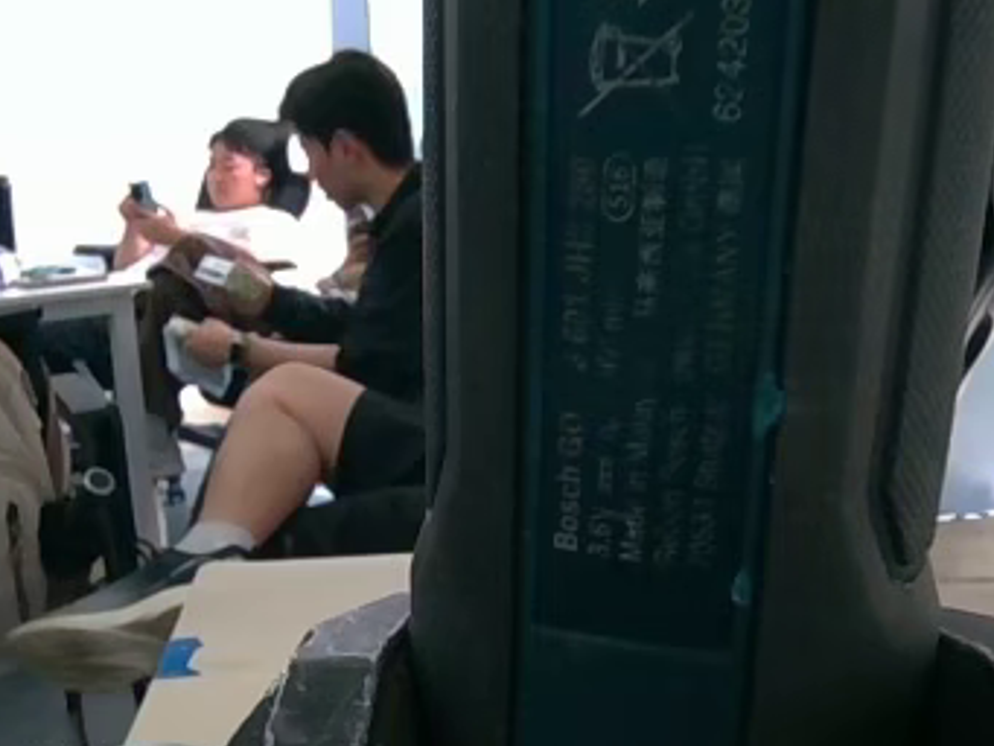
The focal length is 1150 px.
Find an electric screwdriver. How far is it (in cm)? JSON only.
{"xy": [724, 27], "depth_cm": 6.0}
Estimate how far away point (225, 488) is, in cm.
137.1
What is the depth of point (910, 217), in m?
0.064
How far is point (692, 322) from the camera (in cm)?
6.4
